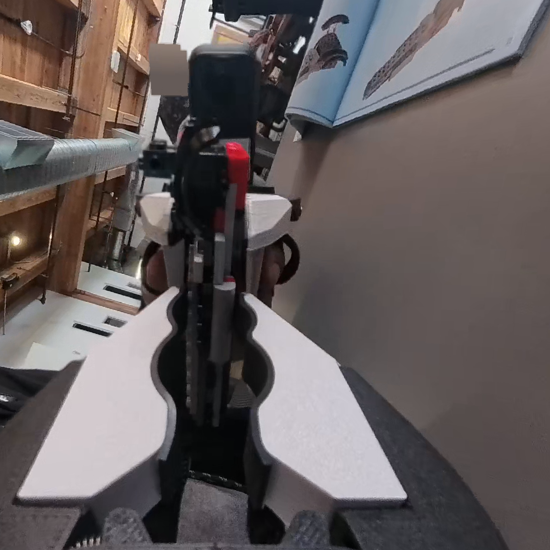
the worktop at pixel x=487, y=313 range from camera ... 11.7 cm.
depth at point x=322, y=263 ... 25.4 cm.
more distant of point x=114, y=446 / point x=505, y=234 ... Point x=505, y=234.
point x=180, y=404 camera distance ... 18.9 cm.
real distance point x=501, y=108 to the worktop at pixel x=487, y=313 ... 7.4 cm.
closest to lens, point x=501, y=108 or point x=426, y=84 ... Point x=501, y=108.
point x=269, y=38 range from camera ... 343.3 cm.
